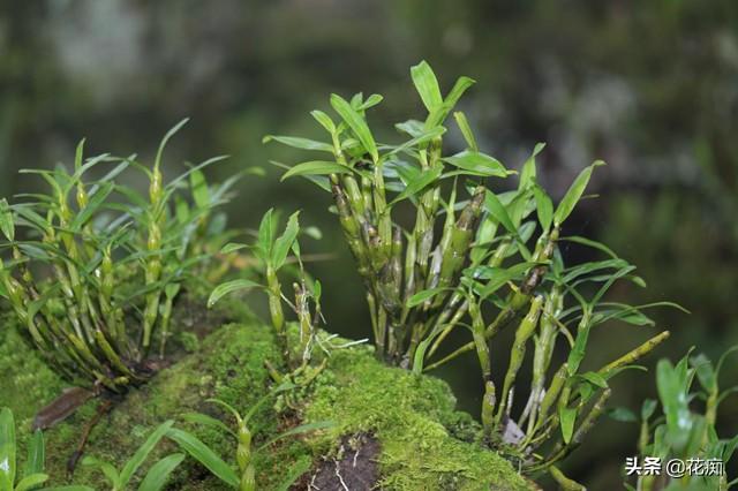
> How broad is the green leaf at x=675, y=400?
1.3 cm.
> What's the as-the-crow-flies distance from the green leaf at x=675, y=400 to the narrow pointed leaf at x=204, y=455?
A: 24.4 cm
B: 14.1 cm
A
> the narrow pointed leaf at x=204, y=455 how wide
0.9 cm.
